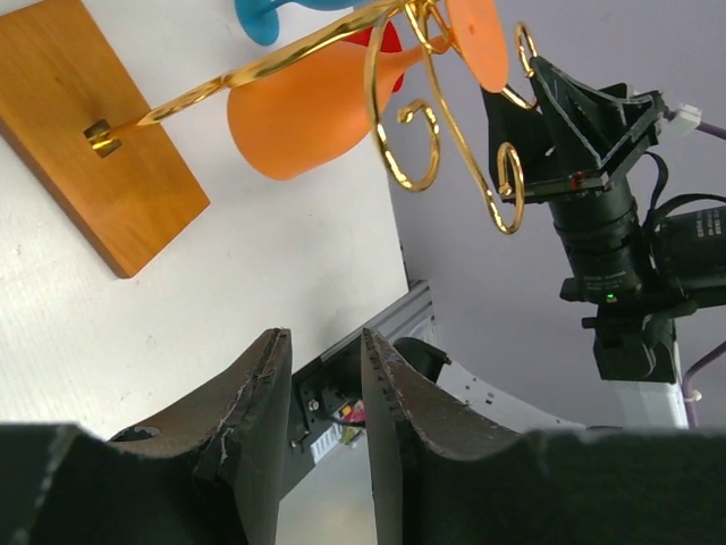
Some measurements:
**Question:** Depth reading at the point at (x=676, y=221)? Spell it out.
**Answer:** fifteen inches

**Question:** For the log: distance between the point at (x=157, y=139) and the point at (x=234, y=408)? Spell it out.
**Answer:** seventeen inches

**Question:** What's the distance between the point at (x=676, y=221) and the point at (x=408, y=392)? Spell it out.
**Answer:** fifteen inches

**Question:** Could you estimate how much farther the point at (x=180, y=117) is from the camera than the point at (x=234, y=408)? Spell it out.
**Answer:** sixteen inches

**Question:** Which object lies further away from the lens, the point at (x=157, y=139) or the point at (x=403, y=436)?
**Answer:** the point at (x=157, y=139)

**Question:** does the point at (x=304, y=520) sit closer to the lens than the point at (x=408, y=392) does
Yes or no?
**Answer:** no

